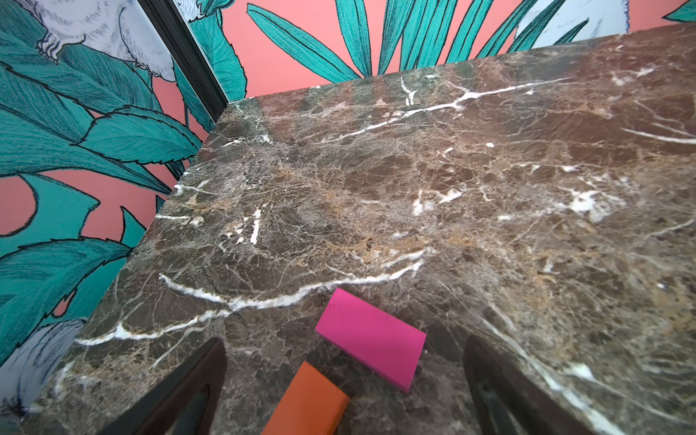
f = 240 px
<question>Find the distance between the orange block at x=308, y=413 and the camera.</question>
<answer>125 millimeters</answer>
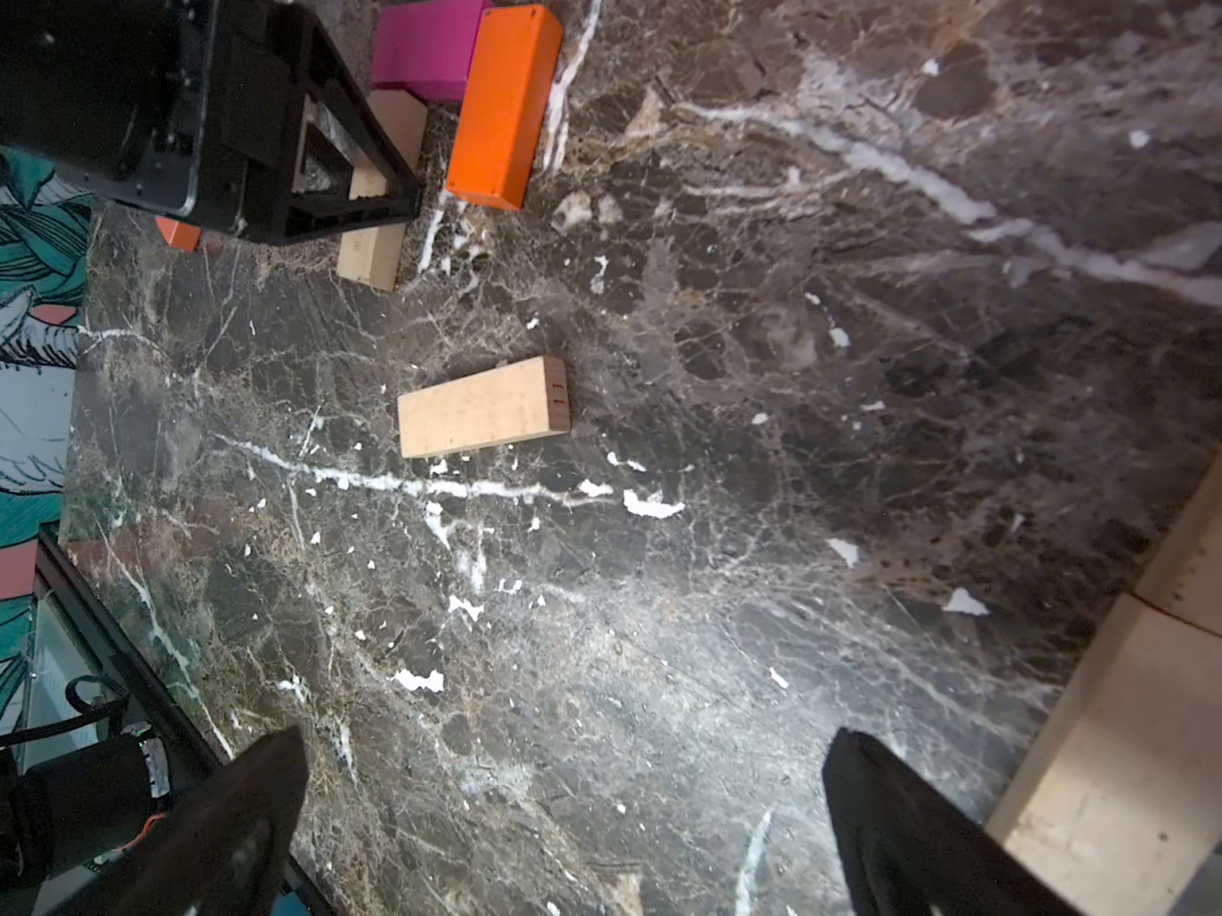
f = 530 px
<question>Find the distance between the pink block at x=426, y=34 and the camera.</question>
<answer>214 millimeters</answer>
